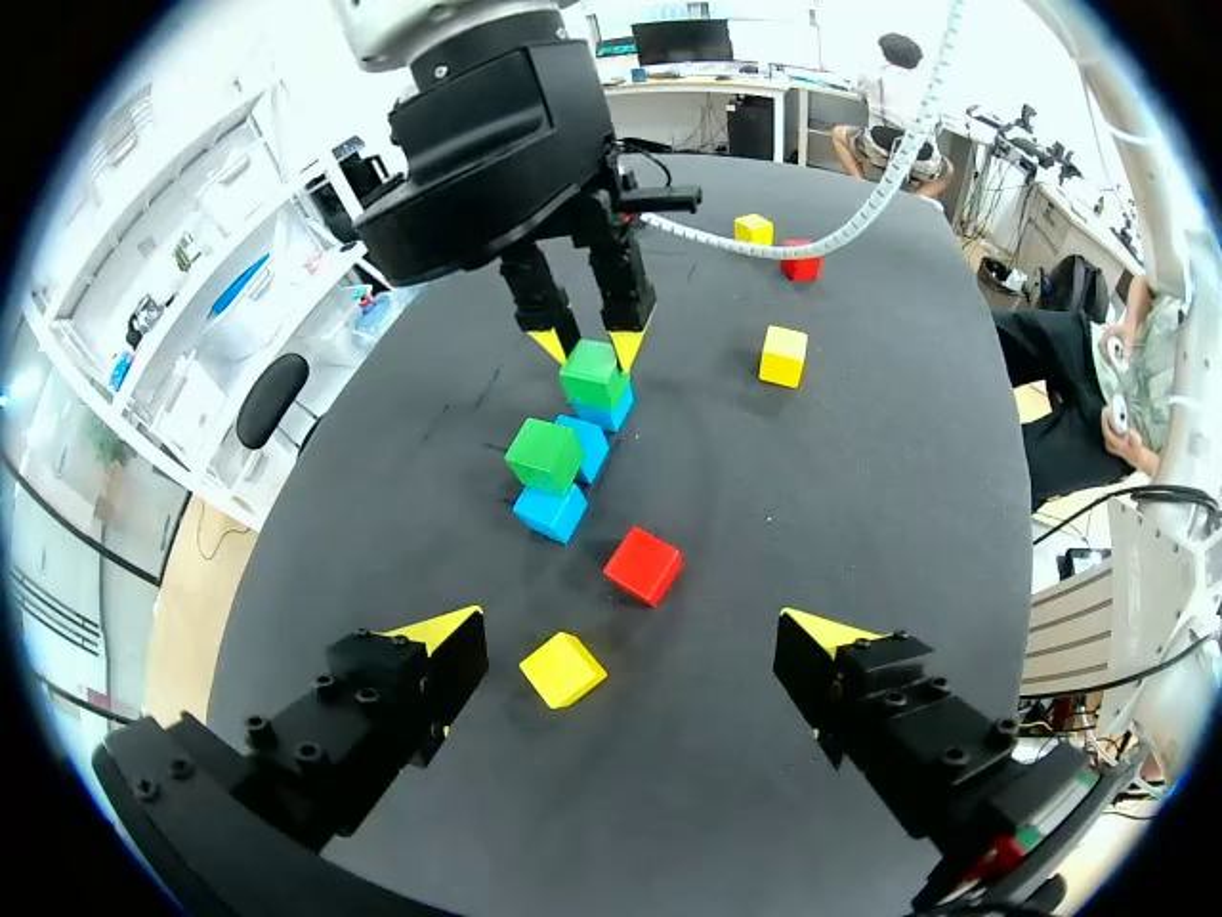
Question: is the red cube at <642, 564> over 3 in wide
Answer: No.

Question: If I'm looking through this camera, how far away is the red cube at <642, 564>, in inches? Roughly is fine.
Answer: 8 in.

